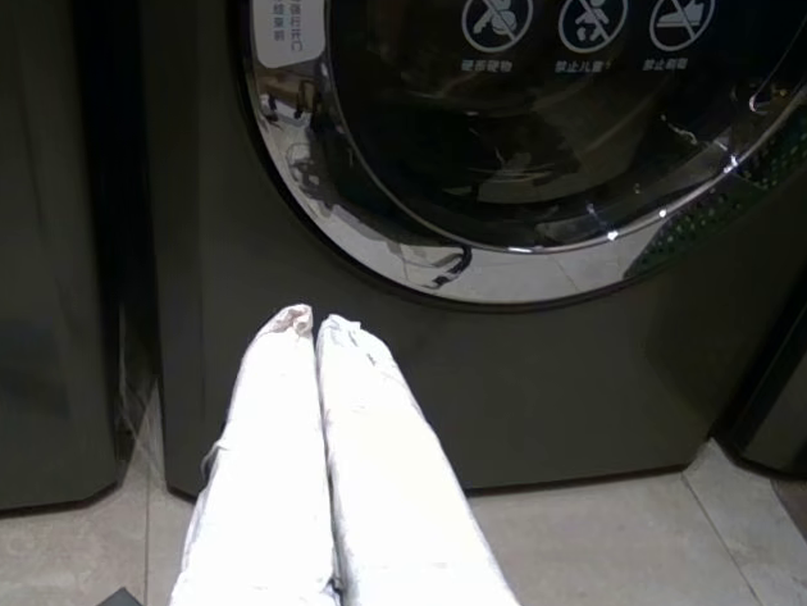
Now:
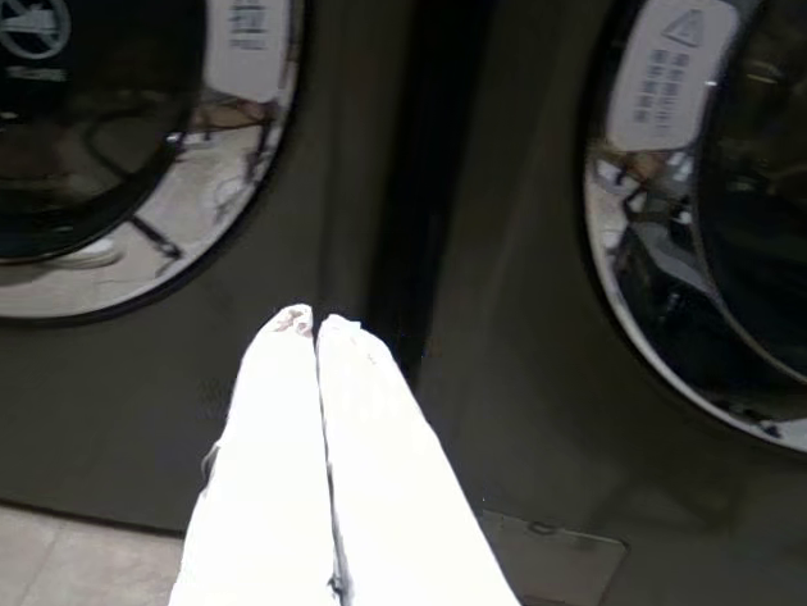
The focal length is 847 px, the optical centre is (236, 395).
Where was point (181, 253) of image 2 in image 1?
out of view
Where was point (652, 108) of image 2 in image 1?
[285, 27]
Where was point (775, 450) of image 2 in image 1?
[459, 306]
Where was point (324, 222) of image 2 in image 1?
[33, 178]
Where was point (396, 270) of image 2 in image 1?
[114, 215]
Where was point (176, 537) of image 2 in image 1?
out of view
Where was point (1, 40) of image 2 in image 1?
out of view
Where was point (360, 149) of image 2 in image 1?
[49, 103]
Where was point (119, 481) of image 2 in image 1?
out of view
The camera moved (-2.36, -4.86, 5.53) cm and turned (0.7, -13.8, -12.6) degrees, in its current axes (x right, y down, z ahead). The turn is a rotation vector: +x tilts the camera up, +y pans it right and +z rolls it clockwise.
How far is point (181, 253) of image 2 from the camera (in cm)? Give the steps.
Match in image 1: out of view, so can't triangulate
Depth by eye ≈ 68.9 cm
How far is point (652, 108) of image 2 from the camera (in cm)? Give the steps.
Match in image 1: (285, 27)
Lens distortion: small
With the camera's turn undone = (285, 27) rotated by (-0.7, 13.8, 12.6) degrees = (578, 63)
Shift in x = 578 - 652 = -74 px
Pixels from centre = 578 - 236 = 342 px
Depth = (focal length × move right - pixels from centre × move ahead) / shift = (847 × (-2.36) - 342 × 5.53) / (-74) = (-1998.92 - 1891.26) / (-74) = -3890.18 / (-74) = 52.6 cm
